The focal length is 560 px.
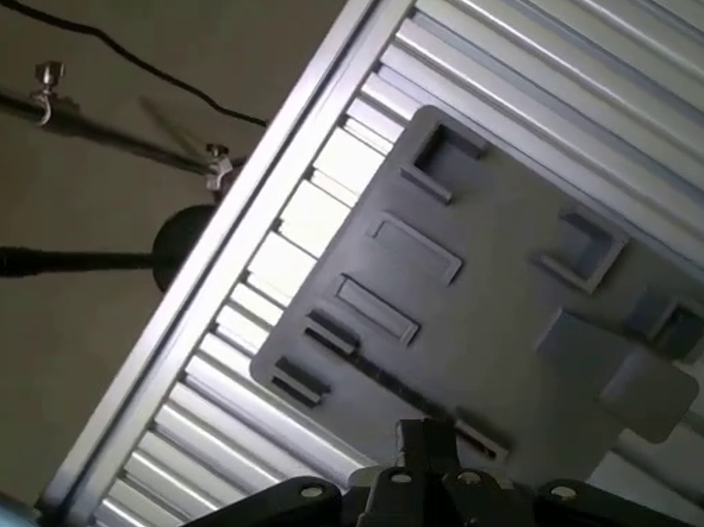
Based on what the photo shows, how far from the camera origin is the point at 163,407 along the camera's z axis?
372mm

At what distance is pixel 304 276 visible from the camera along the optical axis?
14.10 inches

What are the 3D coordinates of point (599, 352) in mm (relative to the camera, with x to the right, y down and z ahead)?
(103, 37, 224)

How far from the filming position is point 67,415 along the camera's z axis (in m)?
1.21

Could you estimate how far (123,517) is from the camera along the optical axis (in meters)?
0.38

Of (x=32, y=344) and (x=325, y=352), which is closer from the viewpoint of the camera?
(x=325, y=352)

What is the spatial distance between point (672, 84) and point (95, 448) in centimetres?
44.2

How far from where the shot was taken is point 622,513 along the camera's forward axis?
10.4 cm

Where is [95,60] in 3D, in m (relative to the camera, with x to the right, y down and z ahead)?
(-0.542, -0.430, 1.196)

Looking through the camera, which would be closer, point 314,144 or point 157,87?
point 314,144

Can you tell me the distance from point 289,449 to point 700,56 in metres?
0.36

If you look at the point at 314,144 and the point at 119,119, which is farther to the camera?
the point at 119,119

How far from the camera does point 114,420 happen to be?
378mm

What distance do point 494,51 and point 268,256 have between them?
19.3cm

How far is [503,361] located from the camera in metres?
0.34

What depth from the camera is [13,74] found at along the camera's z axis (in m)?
1.22

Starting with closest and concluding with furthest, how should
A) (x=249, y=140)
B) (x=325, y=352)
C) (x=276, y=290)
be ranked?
1. (x=325, y=352)
2. (x=276, y=290)
3. (x=249, y=140)

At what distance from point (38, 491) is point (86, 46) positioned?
967 millimetres

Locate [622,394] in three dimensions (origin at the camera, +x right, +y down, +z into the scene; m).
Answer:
(0.101, 0.049, 0.201)

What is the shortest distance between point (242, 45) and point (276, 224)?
2.991 feet

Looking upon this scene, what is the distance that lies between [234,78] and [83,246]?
1.581 ft

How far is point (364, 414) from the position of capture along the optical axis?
13.75 inches

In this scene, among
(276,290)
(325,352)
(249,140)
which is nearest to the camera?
(325,352)
